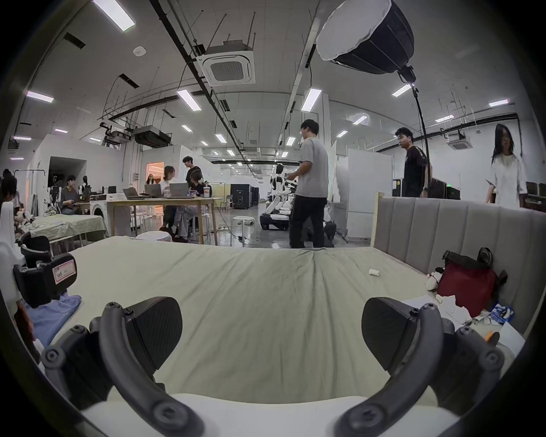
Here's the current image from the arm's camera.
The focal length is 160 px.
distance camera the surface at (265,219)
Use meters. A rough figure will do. 3.62 m.
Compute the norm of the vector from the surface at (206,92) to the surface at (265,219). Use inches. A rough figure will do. 146 in.
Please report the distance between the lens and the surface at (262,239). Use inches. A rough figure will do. 114 in.
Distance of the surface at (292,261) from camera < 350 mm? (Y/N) N.
